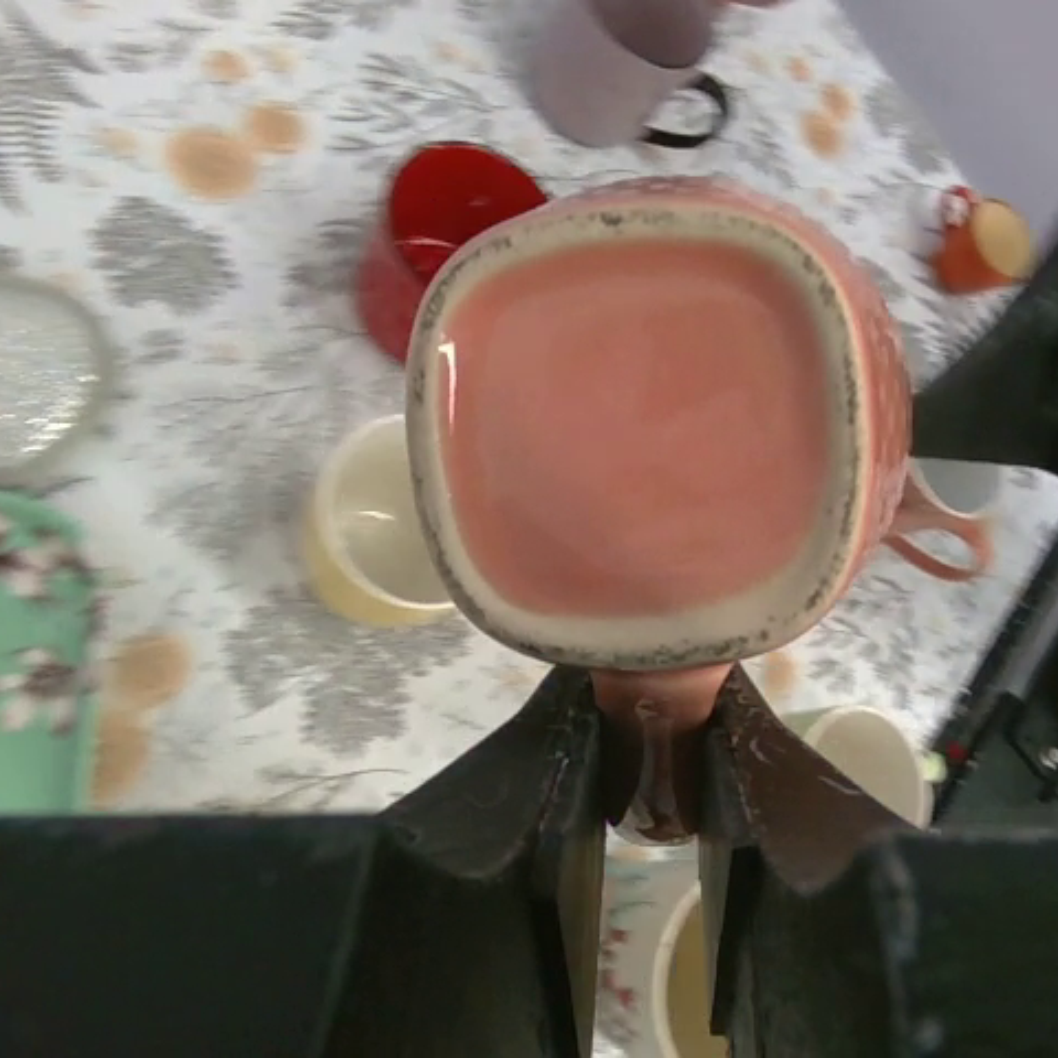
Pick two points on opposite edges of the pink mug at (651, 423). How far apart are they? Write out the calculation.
True span ≈ 4.7 cm
Endpoints: (506, 224), (803, 632)
Span in the image = √((803 − 506)² + (632 − 224)²) = 505 px
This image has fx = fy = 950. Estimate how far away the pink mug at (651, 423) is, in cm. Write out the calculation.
Distance = focal length × true span ÷ span in the image = 950 × 4.7 ÷ 505 = 8.8 cm
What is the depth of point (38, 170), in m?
0.428
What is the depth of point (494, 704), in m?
0.478
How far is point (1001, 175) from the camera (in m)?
0.824
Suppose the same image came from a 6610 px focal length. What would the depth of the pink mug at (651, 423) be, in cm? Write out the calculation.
Distance = focal length × true span ÷ span in the image = 6610 × 4.7 ÷ 505 = 61.5 cm
